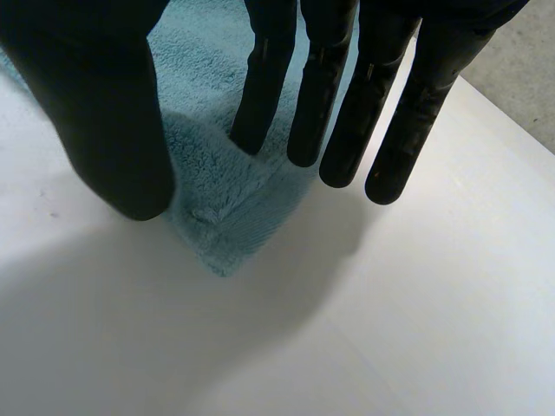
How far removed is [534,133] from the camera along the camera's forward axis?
502mm

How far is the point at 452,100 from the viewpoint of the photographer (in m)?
0.467

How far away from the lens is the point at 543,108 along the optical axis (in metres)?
0.488

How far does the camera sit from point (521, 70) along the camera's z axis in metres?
0.488

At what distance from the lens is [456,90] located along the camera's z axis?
0.489 m

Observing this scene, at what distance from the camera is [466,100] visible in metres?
0.484

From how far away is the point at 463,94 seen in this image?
1.617ft

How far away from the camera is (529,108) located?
49.7 cm
